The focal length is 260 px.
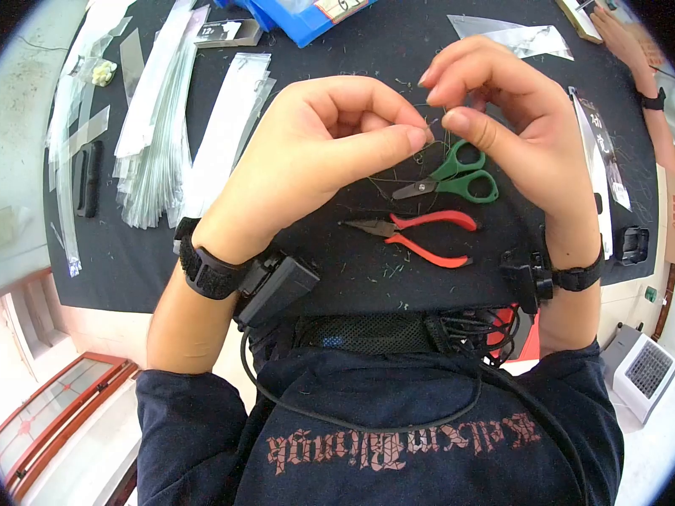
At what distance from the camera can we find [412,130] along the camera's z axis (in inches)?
4.78

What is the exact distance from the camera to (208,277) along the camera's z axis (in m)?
0.154

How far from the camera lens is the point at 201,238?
0.477 ft

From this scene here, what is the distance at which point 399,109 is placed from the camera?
0.406ft

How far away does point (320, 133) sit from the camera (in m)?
0.126

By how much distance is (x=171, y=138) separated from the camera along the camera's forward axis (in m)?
0.204

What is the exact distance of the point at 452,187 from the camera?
20.6cm

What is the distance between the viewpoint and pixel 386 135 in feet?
0.370

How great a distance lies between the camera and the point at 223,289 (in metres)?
0.166
